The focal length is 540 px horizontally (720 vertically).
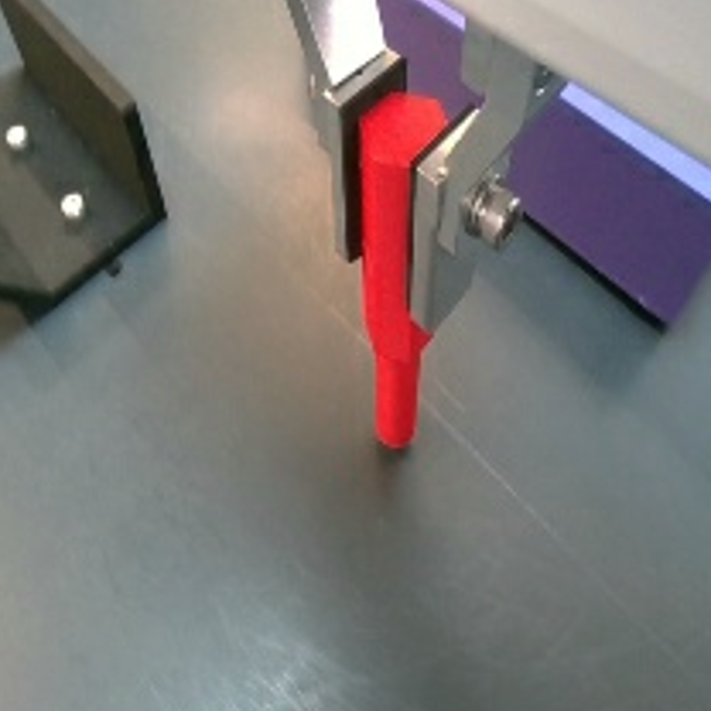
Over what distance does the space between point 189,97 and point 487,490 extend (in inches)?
8.78

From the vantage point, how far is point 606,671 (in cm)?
17.2

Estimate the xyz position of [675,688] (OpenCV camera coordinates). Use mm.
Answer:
(106, 83, 169)

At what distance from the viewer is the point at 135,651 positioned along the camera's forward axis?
174 mm

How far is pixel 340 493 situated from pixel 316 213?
110mm

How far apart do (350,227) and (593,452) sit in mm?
124

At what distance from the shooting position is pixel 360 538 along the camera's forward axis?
0.191 metres

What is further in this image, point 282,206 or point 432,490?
point 282,206

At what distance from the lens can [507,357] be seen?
0.737ft

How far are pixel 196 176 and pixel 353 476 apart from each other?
14.5 cm

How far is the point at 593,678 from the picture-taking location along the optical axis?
0.560 feet

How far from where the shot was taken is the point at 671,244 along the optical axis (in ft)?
0.679

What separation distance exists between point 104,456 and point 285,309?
84 mm

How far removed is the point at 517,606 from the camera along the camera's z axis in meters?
0.181

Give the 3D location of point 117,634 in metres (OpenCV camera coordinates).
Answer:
(-0.079, 0.069, 0.176)

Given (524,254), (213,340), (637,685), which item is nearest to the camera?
(637,685)

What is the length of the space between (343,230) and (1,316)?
6.65 inches

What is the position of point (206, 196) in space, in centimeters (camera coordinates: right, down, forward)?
(-7.2, -5.8, 26.3)

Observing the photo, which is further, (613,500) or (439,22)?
(439,22)

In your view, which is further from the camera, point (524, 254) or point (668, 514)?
point (524, 254)

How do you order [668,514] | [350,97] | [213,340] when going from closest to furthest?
[350,97] < [668,514] < [213,340]

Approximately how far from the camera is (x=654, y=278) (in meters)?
0.219

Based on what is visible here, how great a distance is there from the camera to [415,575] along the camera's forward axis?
0.185 m
